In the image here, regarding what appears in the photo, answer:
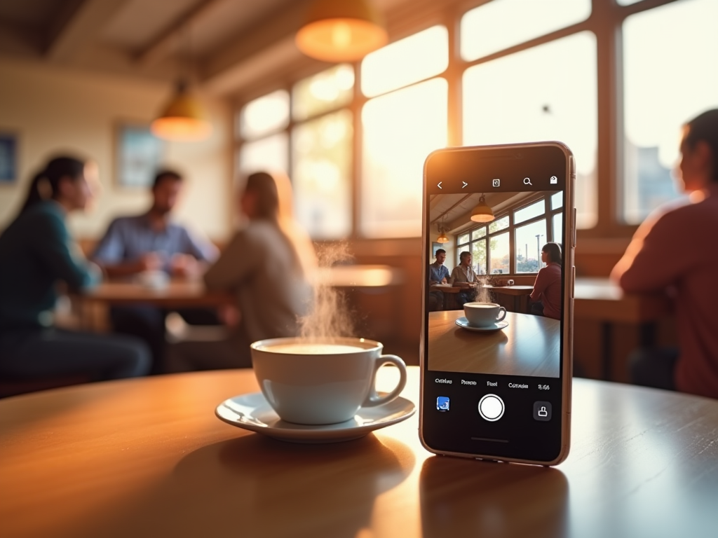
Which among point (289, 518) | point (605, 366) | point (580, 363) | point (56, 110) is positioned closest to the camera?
point (289, 518)

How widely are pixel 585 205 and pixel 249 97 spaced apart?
482cm

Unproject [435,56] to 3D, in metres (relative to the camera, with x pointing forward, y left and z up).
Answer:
(5.01, -0.65, 1.79)

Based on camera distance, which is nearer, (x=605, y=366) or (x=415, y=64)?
(x=605, y=366)

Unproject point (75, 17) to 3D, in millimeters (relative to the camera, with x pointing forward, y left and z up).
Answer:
(5230, 2492, 2215)

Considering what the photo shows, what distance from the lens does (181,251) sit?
158 inches

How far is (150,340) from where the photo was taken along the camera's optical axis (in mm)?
2979

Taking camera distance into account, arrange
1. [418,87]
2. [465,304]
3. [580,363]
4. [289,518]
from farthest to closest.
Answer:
[418,87], [580,363], [465,304], [289,518]

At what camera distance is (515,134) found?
383cm

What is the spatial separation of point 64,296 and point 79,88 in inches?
142

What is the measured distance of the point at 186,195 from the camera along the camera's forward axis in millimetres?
7422

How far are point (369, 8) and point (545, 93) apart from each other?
1.92 meters

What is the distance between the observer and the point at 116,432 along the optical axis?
0.61 meters

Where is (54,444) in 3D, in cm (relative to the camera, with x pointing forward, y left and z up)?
(56, 29, -17)

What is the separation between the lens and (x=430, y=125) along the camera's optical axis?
196 inches

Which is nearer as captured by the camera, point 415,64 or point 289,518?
point 289,518

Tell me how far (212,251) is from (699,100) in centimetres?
326

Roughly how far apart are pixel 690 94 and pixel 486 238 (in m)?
3.41

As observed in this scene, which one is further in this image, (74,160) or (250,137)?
(250,137)

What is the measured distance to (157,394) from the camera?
0.78 m

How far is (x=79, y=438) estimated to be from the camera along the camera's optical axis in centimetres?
58

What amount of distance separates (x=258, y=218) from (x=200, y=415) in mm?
1703

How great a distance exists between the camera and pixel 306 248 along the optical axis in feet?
8.05
